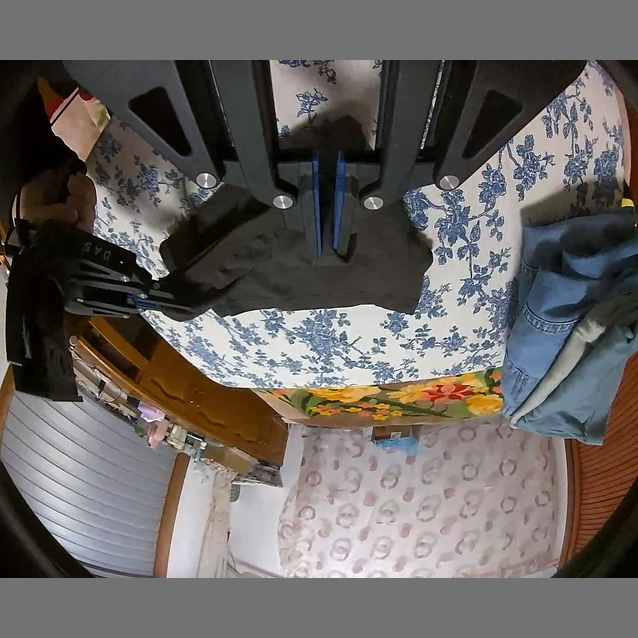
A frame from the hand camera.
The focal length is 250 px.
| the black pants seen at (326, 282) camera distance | 21.3cm |
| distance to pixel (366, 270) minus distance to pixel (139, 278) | 5.5cm |
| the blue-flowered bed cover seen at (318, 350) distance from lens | 31.8cm |
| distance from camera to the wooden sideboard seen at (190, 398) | 125.0cm |
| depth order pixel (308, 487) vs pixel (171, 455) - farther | pixel (308, 487) |
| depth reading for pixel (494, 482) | 112.9cm |
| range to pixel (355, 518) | 134.7cm |
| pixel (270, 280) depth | 22.2cm |
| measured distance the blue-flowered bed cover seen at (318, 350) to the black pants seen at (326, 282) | 13.0cm |
